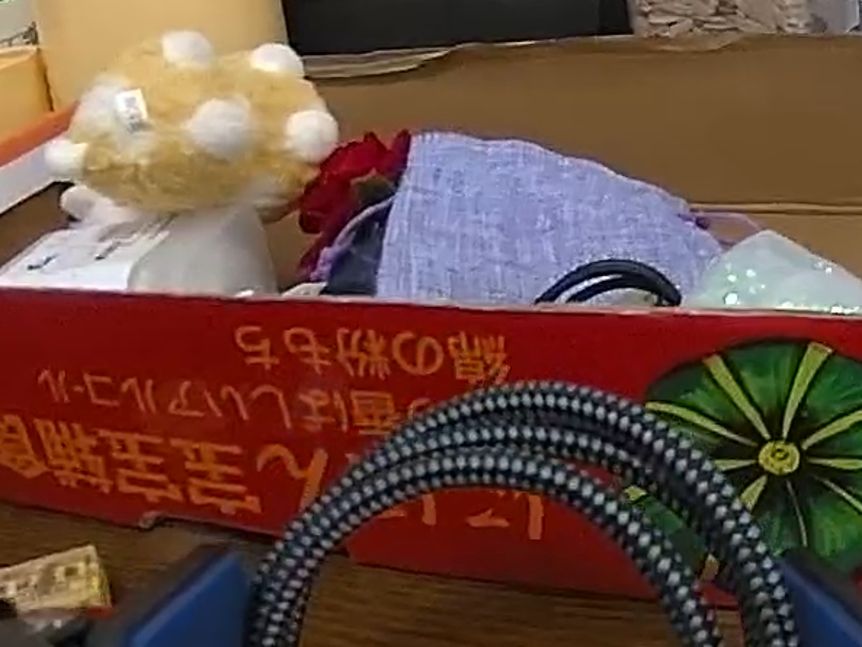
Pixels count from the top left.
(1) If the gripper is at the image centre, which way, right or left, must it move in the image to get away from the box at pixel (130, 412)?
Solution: right
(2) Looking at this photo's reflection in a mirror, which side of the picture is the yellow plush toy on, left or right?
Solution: right
